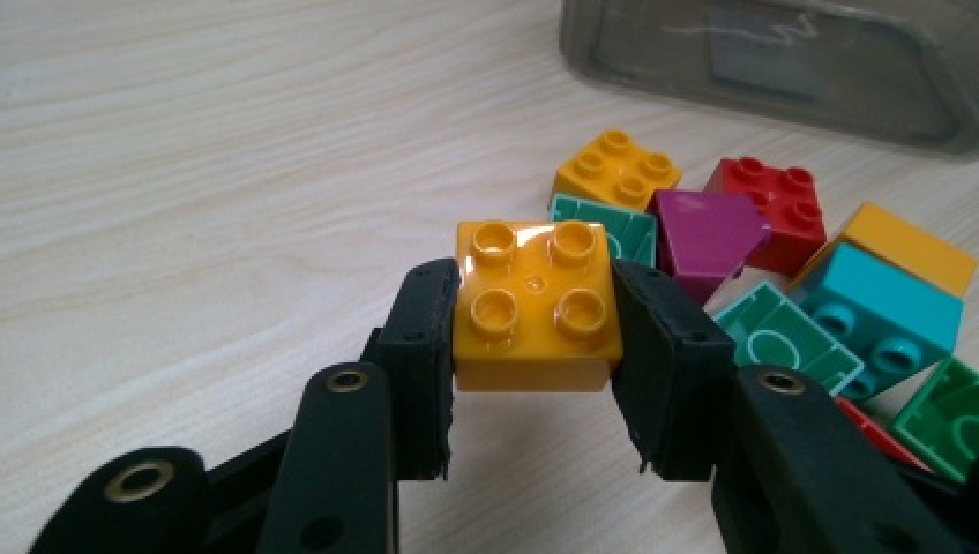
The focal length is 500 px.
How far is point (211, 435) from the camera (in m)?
0.128
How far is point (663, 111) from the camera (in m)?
0.221
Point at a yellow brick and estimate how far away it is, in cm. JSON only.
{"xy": [534, 322], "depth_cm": 9.2}
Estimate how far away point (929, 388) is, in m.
0.124
